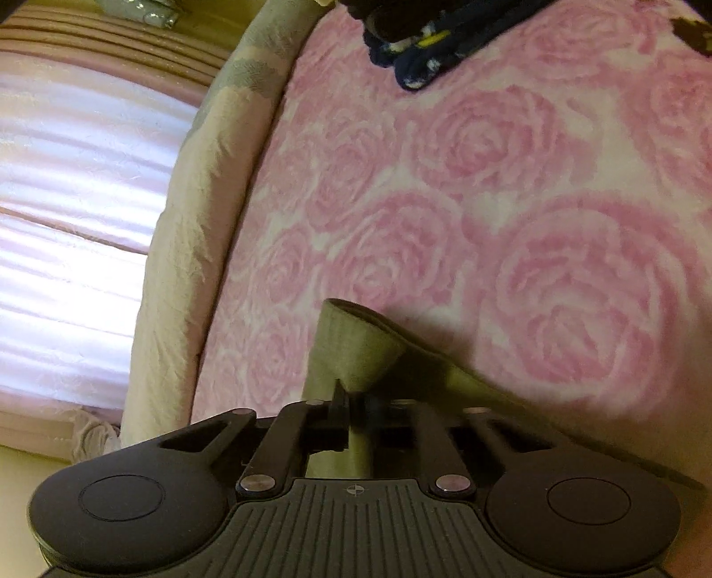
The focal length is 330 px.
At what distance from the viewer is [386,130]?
26.3 centimetres

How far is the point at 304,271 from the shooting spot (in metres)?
0.324

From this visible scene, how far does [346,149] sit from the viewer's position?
1.016ft

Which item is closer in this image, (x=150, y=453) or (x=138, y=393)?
(x=150, y=453)

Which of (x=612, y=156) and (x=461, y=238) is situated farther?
(x=461, y=238)

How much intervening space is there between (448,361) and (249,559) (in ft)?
0.450

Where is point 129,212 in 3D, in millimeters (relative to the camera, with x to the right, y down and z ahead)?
(-1089, -473, 1288)

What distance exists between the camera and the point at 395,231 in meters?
0.230

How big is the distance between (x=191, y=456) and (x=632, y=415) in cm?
15.3

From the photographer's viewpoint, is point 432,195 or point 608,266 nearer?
point 608,266

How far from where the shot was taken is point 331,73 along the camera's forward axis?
1.268 ft

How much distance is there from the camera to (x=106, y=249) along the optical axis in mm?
1264

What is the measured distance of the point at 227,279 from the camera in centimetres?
52.2

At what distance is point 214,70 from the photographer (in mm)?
1232

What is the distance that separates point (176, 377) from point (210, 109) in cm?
50.4

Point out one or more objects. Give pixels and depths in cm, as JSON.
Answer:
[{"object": "dark blue patterned garment", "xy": [423, 45], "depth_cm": 20.0}, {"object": "blanket", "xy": [490, 200], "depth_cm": 17.2}]

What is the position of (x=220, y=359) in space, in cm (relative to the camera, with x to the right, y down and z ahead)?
(-20.8, 7.5, 47.9)

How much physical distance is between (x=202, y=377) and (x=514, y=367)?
523 mm
